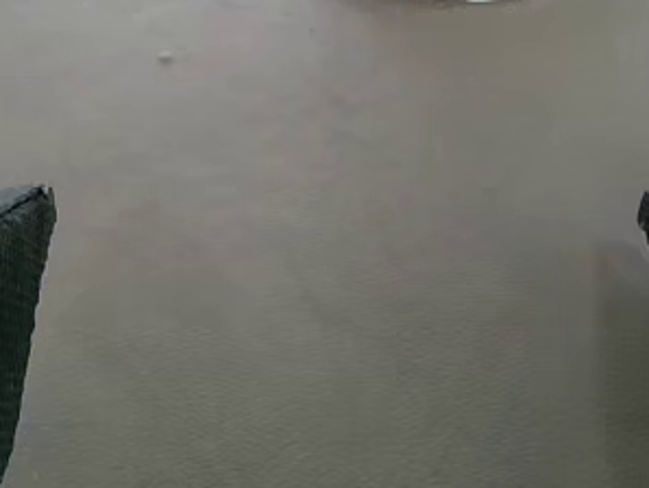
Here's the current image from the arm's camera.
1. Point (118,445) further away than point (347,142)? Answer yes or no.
No.
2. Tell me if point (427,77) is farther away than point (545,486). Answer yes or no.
Yes.
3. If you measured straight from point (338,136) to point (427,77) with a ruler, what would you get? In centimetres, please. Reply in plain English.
Just about 2.1 cm.
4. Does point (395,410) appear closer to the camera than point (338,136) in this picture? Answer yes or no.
Yes.
